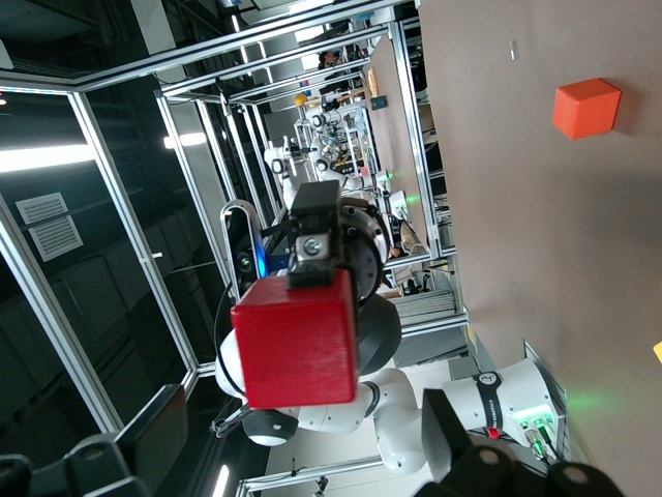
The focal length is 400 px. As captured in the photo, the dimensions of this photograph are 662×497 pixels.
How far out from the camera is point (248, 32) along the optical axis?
4.152ft

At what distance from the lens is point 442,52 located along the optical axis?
112.5 cm

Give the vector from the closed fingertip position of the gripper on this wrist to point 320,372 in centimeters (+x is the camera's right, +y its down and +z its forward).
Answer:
(0.4, 0.5, 4.8)

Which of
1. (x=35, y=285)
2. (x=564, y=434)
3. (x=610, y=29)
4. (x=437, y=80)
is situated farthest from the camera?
(x=437, y=80)

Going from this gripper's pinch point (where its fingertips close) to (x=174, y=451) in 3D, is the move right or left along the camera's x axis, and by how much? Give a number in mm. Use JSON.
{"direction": "left", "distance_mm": 45}

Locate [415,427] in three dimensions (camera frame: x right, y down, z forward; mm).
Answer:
(164, 356, 803)

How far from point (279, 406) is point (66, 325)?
1.118 meters

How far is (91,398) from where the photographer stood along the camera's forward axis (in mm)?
1100

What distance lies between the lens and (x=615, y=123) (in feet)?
1.553

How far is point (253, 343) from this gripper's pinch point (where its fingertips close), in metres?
0.059

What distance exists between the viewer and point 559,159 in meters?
0.621

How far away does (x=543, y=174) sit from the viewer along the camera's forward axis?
2.251ft

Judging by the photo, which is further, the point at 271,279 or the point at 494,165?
the point at 494,165

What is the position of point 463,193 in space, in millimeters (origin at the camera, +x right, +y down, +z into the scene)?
(402, -176, 1236)

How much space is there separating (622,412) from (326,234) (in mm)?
630

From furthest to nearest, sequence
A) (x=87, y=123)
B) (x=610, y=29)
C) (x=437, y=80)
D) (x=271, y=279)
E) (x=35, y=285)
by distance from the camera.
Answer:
1. (x=87, y=123)
2. (x=437, y=80)
3. (x=35, y=285)
4. (x=610, y=29)
5. (x=271, y=279)

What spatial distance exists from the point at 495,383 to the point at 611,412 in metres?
0.274

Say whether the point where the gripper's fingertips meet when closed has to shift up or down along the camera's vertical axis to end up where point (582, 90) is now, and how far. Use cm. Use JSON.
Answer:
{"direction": "up", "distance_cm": 25.1}

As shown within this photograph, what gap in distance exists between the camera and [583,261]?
0.619 meters

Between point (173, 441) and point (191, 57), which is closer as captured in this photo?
point (173, 441)

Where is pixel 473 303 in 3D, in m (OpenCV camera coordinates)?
(0.504, 0.194, 1.445)

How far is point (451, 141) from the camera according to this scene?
124.0 centimetres

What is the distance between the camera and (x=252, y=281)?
0.392 metres

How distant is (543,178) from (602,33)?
0.266 meters

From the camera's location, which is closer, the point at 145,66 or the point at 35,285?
the point at 35,285

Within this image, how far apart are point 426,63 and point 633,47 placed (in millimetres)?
997

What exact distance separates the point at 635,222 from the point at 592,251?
0.116 m
